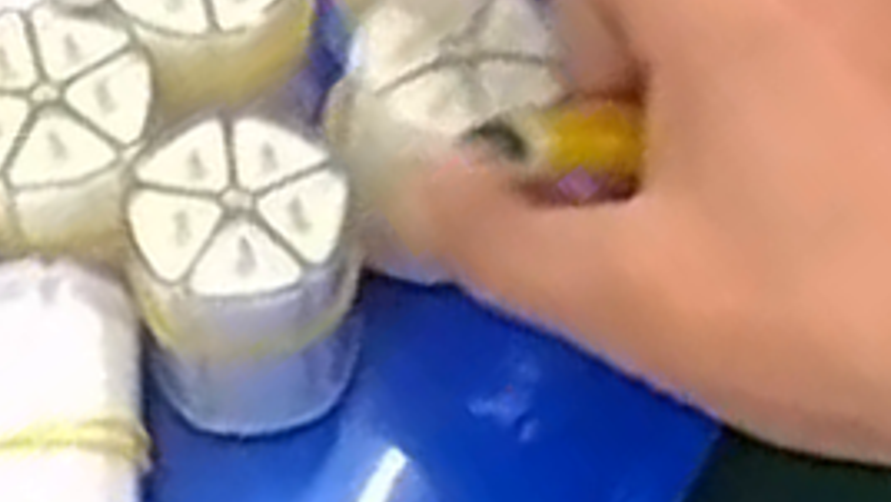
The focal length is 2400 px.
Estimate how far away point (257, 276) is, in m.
0.414
